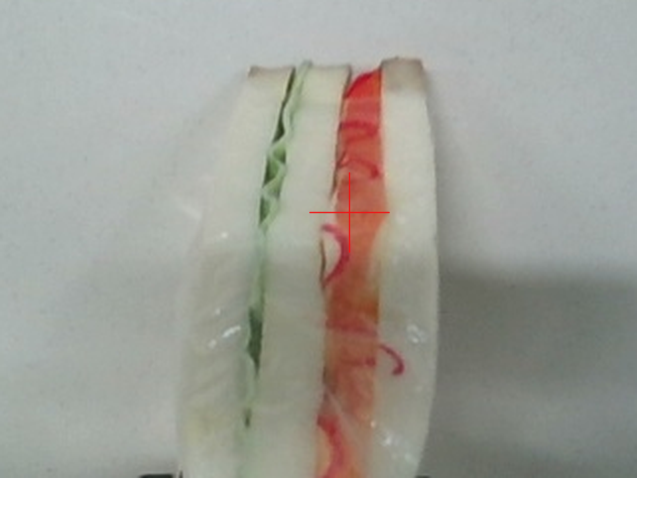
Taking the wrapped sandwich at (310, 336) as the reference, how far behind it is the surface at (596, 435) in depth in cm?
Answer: 7.2
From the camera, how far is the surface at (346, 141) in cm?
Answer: 16.8
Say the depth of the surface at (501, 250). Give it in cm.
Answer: 20.9
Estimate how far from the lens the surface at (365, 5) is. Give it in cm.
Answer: 20.2
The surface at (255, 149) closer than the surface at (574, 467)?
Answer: yep
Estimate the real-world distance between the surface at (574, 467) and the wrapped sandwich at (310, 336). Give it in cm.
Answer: 11.5
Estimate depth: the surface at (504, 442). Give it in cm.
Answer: 21.7
